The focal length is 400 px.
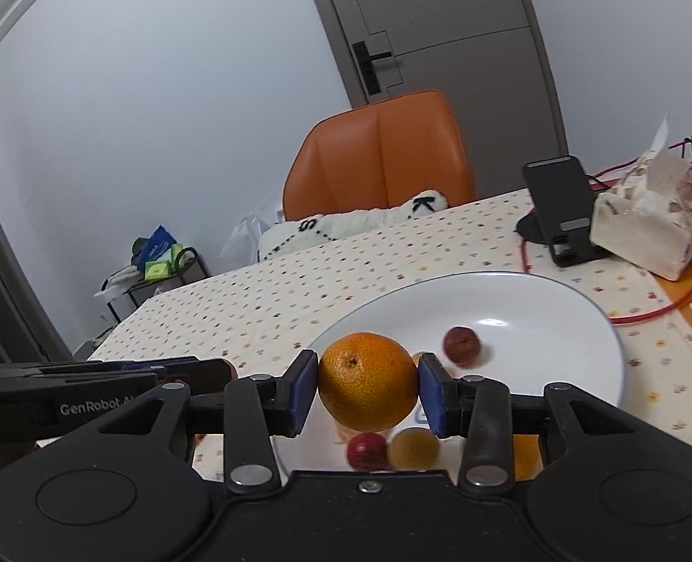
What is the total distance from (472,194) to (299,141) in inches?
47.66

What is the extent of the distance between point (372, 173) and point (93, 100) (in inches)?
70.61

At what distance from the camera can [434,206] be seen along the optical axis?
2.296 ft

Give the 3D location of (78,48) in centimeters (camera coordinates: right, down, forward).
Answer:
(-148.4, -123.0, 155.1)

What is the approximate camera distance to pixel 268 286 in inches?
20.55

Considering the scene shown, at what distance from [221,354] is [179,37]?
1.77 meters

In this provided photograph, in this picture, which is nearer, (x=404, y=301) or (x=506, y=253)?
(x=404, y=301)

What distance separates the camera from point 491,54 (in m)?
1.40

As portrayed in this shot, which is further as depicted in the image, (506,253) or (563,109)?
(563,109)

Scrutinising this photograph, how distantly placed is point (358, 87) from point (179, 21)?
936 millimetres

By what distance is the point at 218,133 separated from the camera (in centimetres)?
172.3

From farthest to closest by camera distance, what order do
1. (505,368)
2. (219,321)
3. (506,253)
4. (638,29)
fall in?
1. (638,29)
2. (219,321)
3. (506,253)
4. (505,368)

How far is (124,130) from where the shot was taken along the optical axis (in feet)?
5.76

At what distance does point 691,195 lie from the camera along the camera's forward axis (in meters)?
0.26

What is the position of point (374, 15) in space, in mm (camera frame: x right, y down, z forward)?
(101, -1089, 1391)

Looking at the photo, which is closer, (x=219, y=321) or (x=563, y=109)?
(x=219, y=321)

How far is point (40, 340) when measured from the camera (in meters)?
2.26

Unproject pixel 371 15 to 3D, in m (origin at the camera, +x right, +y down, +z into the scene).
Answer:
(0.088, -1.087, 1.393)

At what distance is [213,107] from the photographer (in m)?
1.67

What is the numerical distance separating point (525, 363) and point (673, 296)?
137 millimetres

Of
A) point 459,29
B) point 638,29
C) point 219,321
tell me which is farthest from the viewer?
point 459,29

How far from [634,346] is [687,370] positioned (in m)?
0.04

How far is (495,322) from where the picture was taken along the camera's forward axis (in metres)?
0.27
